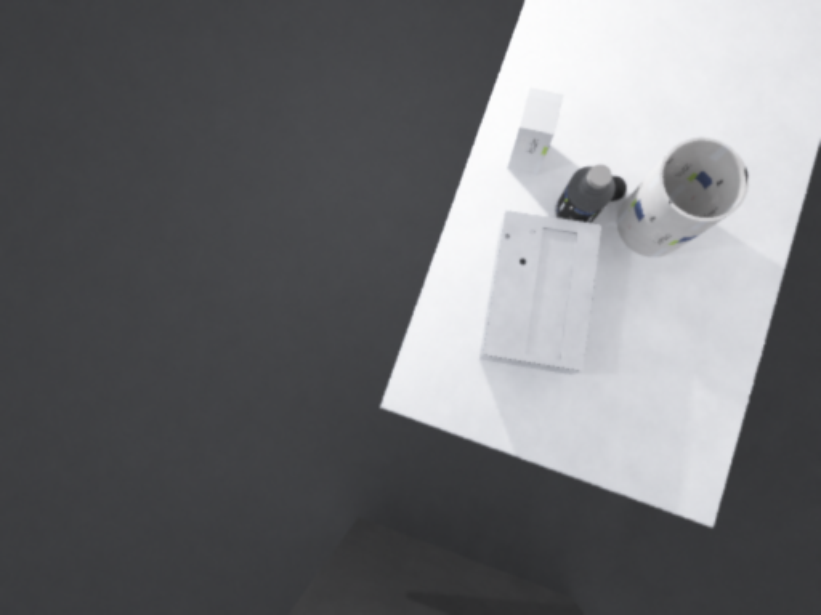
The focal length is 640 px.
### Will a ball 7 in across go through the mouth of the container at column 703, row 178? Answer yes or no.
no

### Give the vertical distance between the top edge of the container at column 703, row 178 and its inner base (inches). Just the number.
7

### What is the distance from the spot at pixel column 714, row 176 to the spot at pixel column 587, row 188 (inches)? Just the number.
7

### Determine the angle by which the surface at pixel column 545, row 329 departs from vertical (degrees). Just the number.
90

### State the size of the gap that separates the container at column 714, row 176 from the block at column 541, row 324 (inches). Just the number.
2

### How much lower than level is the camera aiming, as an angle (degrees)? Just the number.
81

